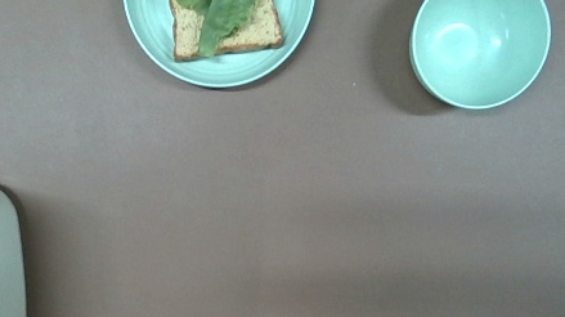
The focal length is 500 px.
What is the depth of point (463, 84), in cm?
52.9
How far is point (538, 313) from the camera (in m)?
0.584
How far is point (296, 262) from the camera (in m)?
0.578
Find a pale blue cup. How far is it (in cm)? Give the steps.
Location: (481, 31)
Endpoints: (418, 12), (543, 62)
Apparent span = √((543 − 418)² + (62 − 12)²) = 135 px
Real span ≈ 13.4 cm
Distance = focal length × real span / apparent span = 500 × 13.4 / 135 = 49.6 cm
